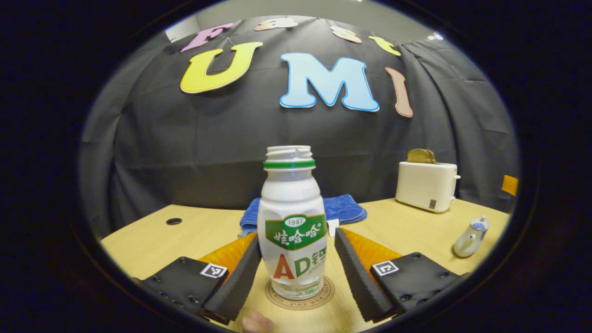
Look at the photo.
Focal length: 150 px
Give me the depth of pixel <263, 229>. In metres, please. 0.105 m.
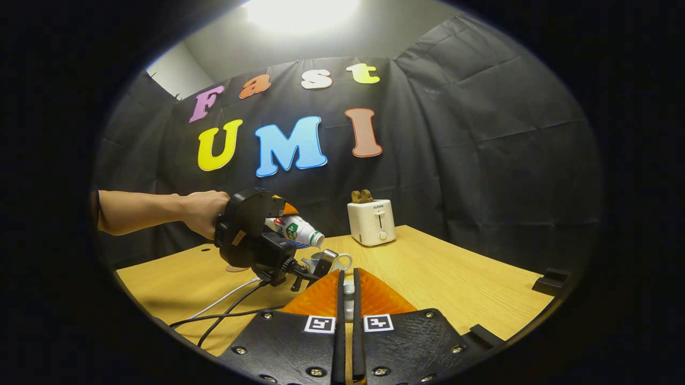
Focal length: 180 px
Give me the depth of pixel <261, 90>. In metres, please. 0.823 m.
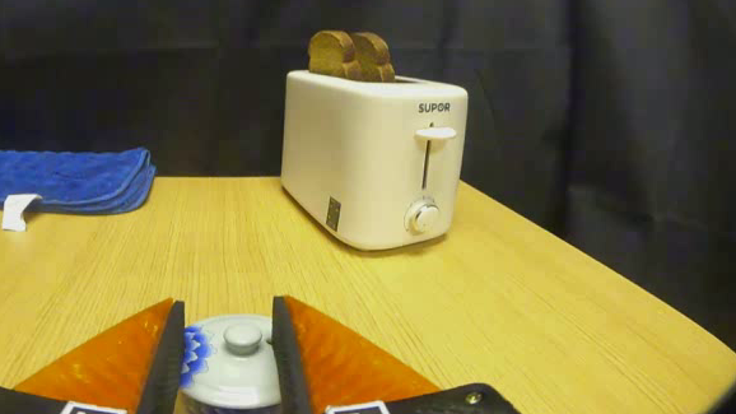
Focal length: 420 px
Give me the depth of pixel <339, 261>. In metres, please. 0.361 m.
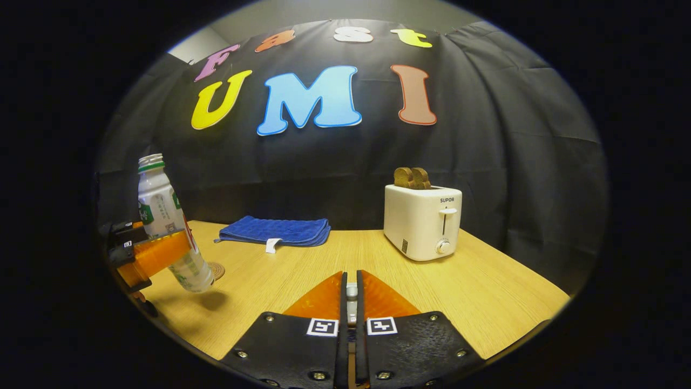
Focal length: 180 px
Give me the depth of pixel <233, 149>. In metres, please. 0.511 m.
